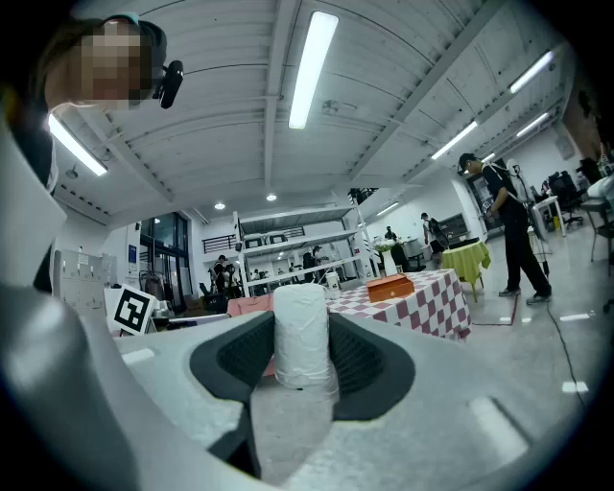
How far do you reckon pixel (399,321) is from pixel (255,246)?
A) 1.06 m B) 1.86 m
B
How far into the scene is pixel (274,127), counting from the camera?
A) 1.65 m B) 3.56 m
A
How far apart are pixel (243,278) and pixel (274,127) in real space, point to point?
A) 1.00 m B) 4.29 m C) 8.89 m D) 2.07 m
D
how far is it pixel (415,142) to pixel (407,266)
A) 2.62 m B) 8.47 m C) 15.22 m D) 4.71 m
A
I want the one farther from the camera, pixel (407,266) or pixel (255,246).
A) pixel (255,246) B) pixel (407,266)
B
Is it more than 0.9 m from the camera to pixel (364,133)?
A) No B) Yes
B
